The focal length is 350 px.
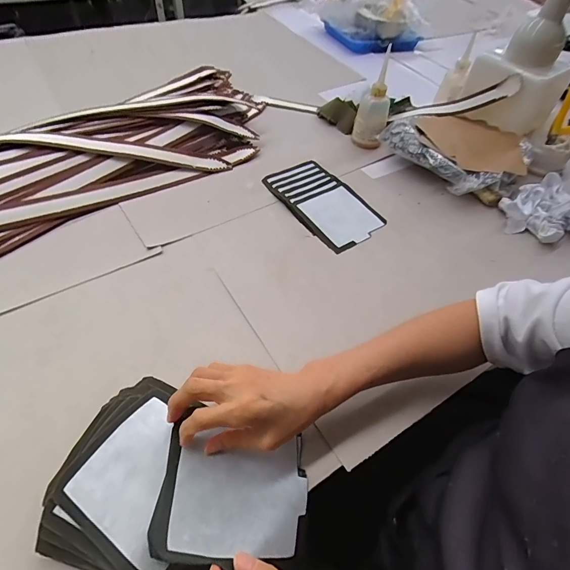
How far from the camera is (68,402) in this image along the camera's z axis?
0.381m

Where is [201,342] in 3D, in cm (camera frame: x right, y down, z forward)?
(-10.5, 7.3, 44.1)

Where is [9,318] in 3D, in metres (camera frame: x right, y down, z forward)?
(-0.340, 0.042, 0.433)

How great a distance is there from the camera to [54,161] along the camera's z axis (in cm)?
55.0

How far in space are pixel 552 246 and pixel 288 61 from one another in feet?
3.021

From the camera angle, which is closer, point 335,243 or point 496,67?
point 335,243

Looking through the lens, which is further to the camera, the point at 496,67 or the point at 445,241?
the point at 496,67

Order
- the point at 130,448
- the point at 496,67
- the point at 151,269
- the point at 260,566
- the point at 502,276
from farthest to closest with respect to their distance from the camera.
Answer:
the point at 496,67, the point at 502,276, the point at 151,269, the point at 130,448, the point at 260,566

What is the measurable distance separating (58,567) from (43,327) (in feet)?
0.828

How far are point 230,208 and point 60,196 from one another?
10.31 inches

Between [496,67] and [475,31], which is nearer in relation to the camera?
[496,67]

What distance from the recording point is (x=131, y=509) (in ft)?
1.003

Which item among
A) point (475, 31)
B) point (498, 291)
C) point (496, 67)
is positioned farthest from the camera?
point (475, 31)

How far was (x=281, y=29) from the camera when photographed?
100.2cm

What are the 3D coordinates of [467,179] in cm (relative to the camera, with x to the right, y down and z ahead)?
(31.6, -18.4, 60.9)

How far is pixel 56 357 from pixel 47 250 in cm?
17.5

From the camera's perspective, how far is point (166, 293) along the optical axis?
18.76 inches

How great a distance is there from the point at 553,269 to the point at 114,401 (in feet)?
2.166

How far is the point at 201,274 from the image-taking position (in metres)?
0.510

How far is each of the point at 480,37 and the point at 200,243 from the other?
1.417m

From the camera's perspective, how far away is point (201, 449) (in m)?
0.339

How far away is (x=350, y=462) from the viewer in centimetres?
35.9

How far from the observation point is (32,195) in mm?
527
